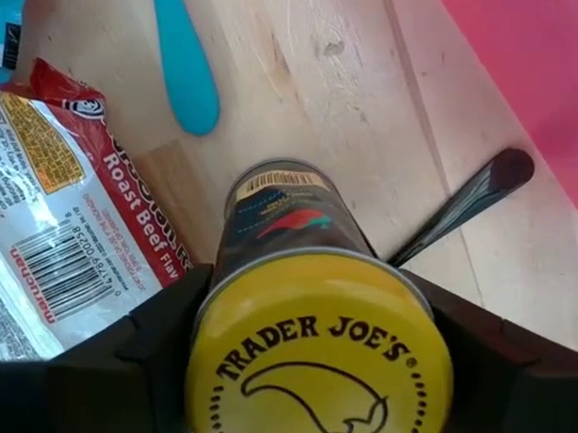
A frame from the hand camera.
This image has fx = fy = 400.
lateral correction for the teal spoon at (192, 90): left
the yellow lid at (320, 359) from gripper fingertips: 42 mm
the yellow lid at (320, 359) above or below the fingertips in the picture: below
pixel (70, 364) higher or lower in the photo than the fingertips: lower
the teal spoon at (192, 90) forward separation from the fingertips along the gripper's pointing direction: 65 mm
